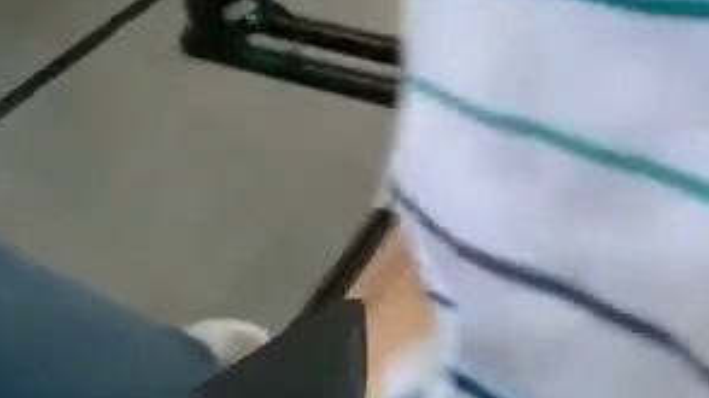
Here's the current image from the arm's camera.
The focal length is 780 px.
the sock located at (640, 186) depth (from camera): 0.09m
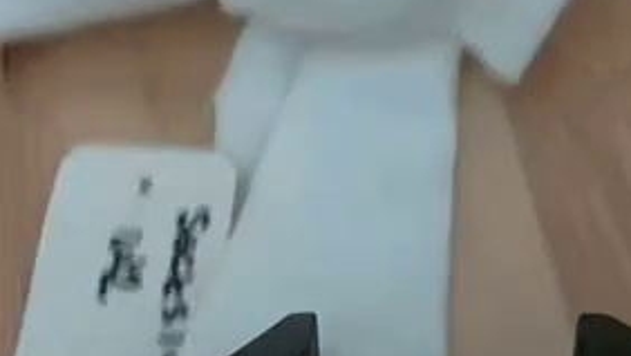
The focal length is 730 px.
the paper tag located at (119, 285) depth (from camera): 0.13m
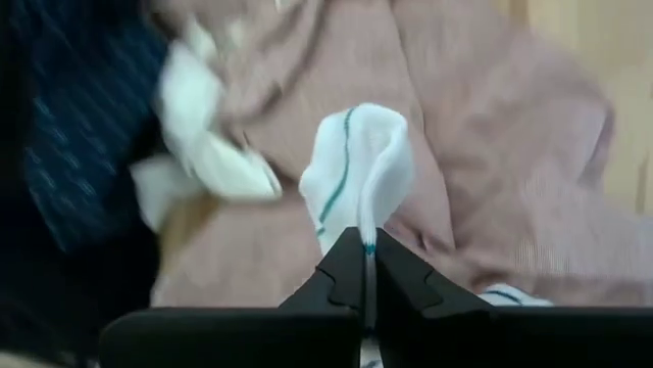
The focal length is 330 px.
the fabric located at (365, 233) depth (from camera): 0.10m
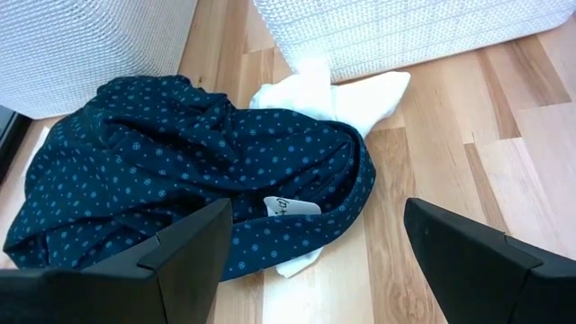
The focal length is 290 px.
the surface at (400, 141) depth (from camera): 0.26m
